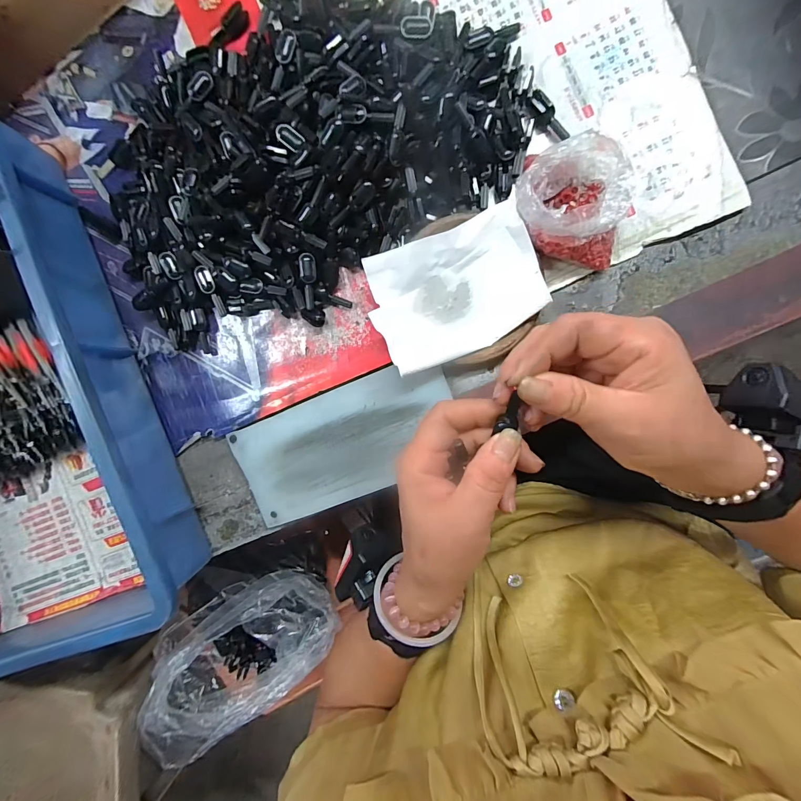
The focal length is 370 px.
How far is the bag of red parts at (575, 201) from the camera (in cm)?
26.6
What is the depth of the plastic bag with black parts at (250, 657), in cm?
44.4
